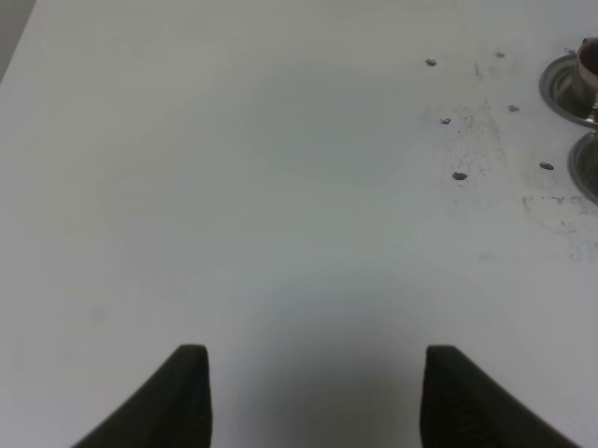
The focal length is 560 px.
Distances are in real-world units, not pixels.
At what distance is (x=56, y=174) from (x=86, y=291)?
119 millimetres

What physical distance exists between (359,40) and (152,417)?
0.517 meters

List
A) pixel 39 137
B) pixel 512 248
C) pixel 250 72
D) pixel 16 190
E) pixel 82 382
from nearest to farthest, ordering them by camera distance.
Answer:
pixel 82 382
pixel 512 248
pixel 16 190
pixel 39 137
pixel 250 72

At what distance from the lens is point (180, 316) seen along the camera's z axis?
1.266 ft

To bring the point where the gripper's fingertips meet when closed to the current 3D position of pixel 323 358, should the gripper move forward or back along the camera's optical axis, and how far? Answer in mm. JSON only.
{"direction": "forward", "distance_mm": 242}

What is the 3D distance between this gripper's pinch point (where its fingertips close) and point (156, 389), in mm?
39

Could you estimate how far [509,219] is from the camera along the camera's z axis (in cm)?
42.6

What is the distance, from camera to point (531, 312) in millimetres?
381

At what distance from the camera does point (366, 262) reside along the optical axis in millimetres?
407

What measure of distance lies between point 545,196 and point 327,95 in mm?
202

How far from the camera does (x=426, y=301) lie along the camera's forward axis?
388 millimetres

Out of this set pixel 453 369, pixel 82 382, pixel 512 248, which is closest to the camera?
pixel 453 369

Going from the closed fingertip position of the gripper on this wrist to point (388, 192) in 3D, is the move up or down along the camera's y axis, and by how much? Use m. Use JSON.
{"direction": "up", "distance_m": 0.058}

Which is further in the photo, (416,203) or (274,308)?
(416,203)

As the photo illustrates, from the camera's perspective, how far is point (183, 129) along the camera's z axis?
1.601 feet

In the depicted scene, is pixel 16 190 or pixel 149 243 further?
pixel 16 190

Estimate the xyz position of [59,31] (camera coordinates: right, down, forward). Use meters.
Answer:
(-0.244, -0.197, 0.572)

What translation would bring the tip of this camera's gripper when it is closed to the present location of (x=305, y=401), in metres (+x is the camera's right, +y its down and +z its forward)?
(-0.003, 0.077, 0.227)

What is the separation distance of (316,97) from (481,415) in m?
0.443

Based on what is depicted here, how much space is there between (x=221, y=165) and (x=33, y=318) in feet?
0.586

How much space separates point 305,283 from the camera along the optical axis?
39.9 centimetres

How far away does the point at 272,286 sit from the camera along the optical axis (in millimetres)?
398

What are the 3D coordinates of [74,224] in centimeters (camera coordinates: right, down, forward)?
(-17.4, -0.2, 43.2)

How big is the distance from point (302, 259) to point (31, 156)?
24.7cm

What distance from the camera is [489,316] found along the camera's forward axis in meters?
0.380

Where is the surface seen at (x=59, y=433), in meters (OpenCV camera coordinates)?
(-0.147, 0.123, 0.343)

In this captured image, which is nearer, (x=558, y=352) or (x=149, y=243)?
(x=558, y=352)
